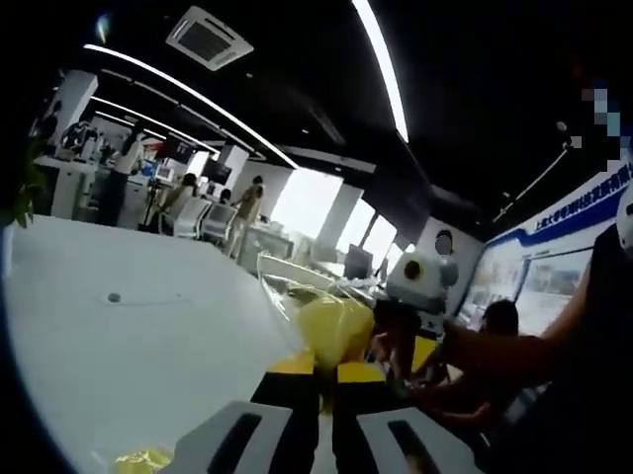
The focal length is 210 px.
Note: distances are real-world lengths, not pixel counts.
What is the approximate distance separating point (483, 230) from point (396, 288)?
4.103m

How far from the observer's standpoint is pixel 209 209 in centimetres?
245.3

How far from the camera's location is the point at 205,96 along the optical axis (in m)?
2.319

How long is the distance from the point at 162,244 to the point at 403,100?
2052mm

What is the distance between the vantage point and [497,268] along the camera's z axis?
2.293 meters

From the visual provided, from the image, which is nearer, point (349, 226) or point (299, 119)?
point (299, 119)

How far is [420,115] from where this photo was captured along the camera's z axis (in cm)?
182.5

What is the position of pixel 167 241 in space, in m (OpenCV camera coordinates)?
(-0.764, -0.067, 0.786)

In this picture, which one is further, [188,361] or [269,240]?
[269,240]

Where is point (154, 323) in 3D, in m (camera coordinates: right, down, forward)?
(-0.387, 0.152, 0.331)

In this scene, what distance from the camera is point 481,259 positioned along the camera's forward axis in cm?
318.4

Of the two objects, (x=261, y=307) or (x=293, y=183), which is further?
(x=293, y=183)

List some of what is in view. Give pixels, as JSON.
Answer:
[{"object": "small yellow scrap", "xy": [143, 459]}, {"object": "clear bag", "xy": [297, 296]}]

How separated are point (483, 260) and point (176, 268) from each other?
418.5cm

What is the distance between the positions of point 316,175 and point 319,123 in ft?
6.186

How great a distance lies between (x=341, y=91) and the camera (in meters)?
2.025

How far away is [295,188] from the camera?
195.72 inches

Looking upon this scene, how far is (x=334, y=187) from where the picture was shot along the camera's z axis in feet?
15.321
